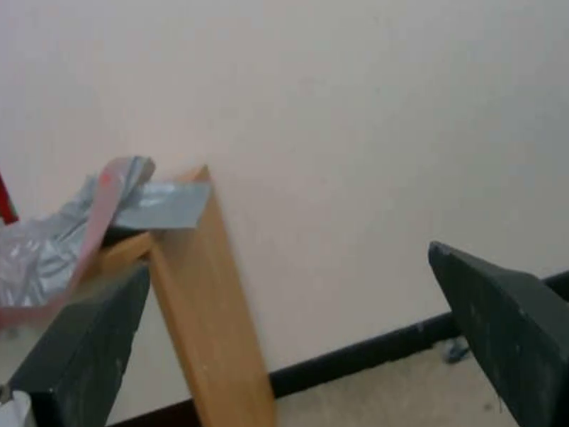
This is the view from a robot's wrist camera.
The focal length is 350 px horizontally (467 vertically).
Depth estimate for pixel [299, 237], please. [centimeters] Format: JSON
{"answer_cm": 74.5}
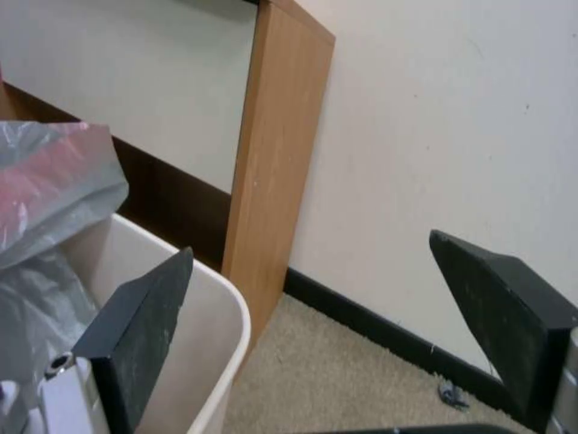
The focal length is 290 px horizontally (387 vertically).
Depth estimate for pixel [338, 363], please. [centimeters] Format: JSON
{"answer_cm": 62.6}
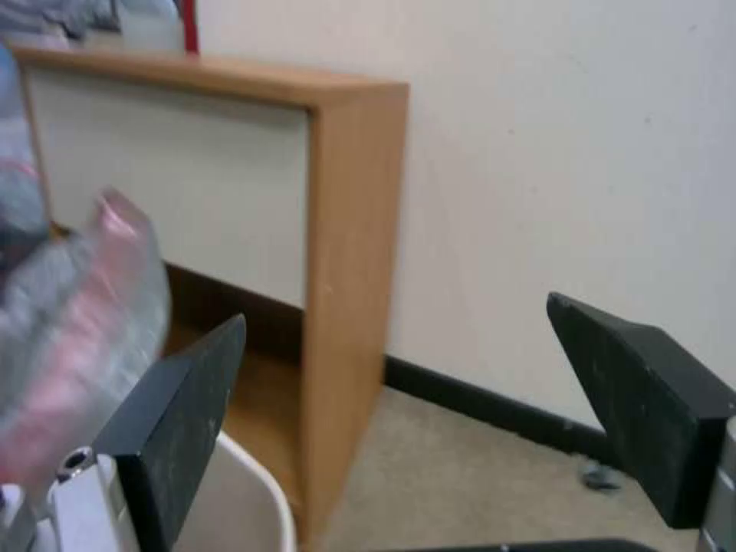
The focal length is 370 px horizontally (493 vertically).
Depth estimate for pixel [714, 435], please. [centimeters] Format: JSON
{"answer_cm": 7.0}
